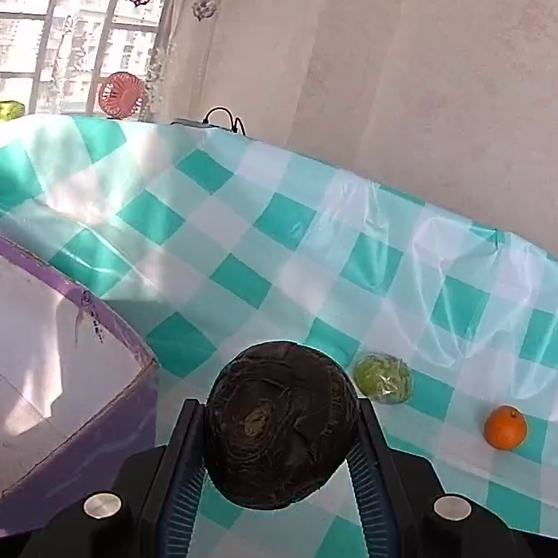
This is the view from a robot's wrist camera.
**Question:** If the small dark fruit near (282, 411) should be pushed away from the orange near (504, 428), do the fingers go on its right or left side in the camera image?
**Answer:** Right.

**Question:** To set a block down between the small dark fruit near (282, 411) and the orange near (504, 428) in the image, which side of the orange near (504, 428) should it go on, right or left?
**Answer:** Left.

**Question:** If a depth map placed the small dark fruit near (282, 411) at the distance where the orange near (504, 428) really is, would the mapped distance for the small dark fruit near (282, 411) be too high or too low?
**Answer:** Too high.

